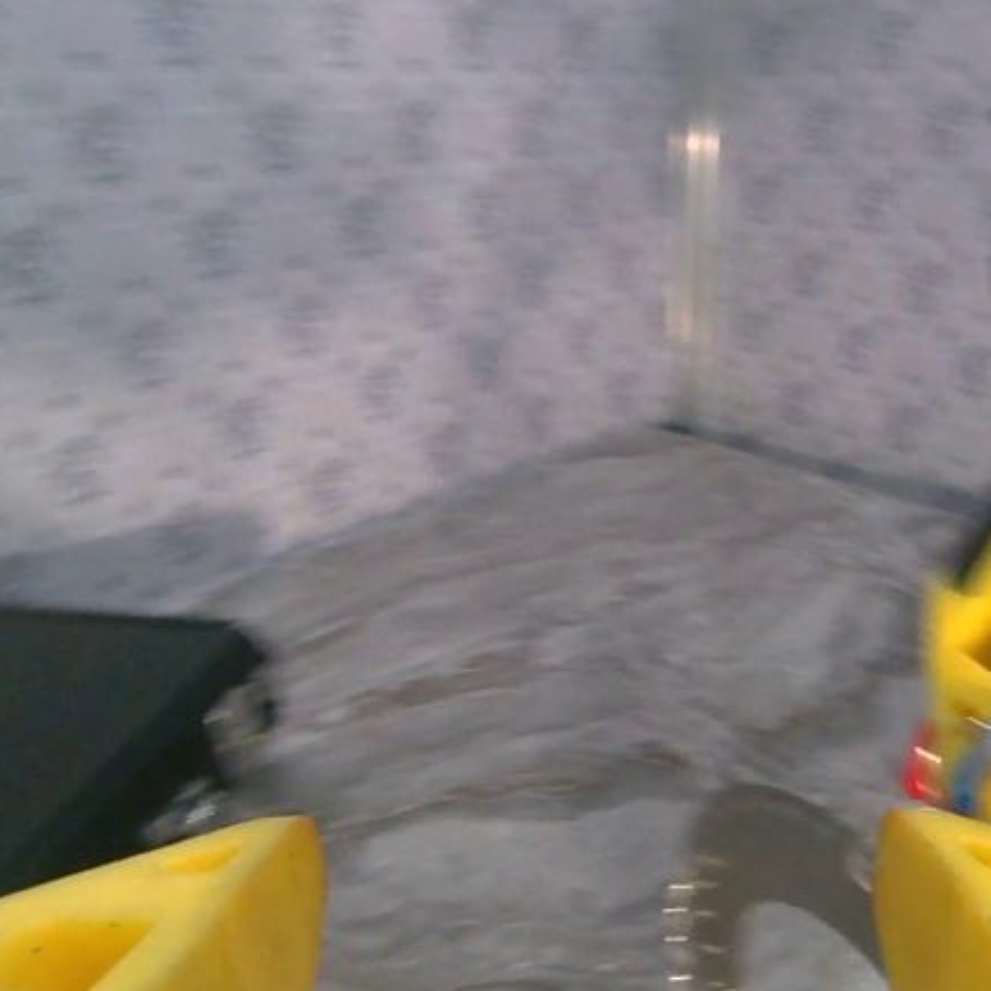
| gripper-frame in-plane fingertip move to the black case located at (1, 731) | 252 millimetres left and 171 millimetres down |
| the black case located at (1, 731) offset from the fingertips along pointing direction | 233 millimetres |
